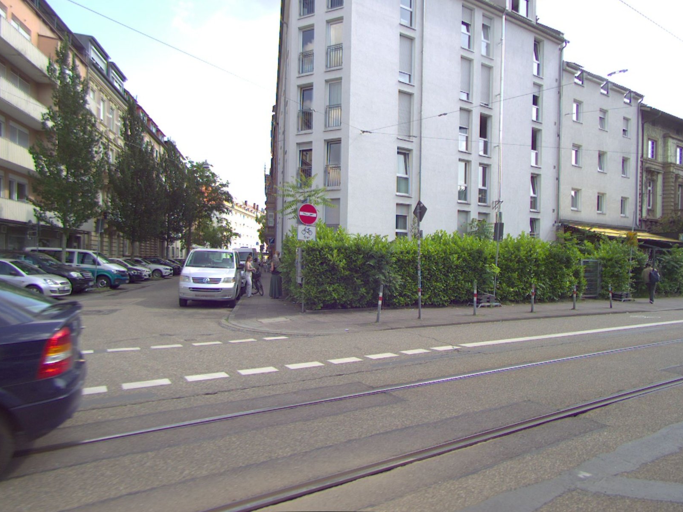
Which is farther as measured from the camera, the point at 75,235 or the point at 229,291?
the point at 75,235

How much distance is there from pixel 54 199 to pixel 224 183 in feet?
114

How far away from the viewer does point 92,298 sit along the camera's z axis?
3004 mm

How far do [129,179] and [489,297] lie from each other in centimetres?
2515

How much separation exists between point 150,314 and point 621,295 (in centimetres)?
2238

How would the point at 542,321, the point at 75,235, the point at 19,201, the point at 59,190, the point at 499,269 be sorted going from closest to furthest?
the point at 542,321 → the point at 499,269 → the point at 59,190 → the point at 19,201 → the point at 75,235

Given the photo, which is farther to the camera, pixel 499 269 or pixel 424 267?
pixel 499 269

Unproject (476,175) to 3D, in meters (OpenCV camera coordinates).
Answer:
(7.56, -4.37, 23.98)

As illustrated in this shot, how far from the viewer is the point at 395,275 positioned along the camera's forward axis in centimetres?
1316

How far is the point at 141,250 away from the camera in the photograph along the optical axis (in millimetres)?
46794

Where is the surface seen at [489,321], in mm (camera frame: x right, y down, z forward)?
(3757, 1605, 10828)

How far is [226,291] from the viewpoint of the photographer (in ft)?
44.5

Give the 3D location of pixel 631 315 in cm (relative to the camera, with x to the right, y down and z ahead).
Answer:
(858, 169, 1273)

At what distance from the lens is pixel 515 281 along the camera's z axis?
16543mm

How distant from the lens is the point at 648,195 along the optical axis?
116 feet

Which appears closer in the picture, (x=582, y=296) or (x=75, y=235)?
(x=582, y=296)

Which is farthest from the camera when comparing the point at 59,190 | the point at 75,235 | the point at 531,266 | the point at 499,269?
the point at 75,235

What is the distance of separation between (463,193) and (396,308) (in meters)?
13.4

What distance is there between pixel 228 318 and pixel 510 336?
6452 millimetres

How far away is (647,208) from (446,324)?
34295 millimetres

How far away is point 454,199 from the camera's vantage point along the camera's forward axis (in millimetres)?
23056

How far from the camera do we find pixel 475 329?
933 centimetres

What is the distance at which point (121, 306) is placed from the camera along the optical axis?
10.1ft
